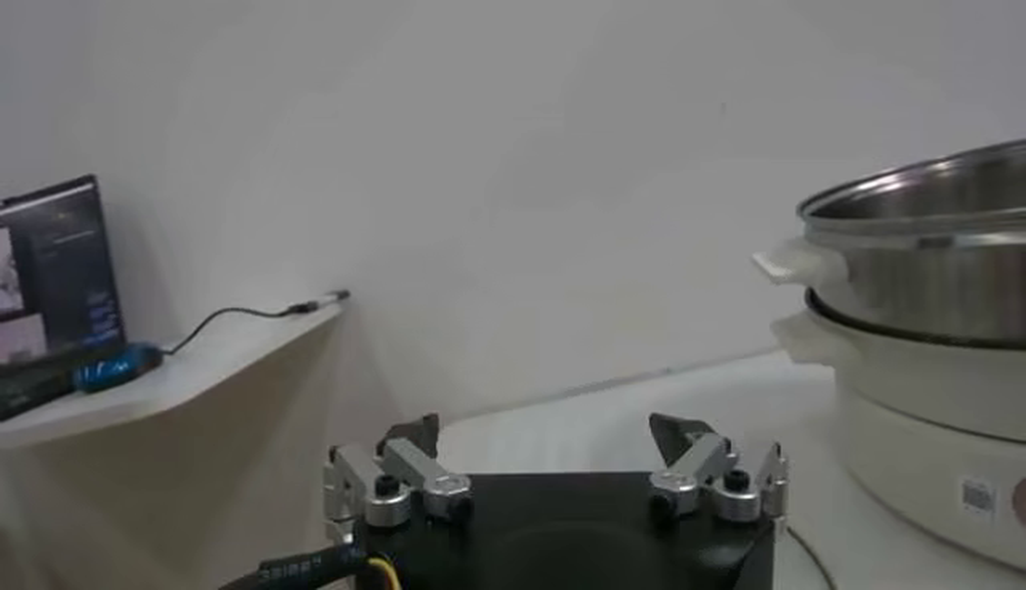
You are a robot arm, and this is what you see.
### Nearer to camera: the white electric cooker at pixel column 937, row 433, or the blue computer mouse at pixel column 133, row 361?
Going with the white electric cooker.

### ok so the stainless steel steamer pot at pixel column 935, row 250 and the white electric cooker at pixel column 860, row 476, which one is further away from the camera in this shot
Farther: the white electric cooker

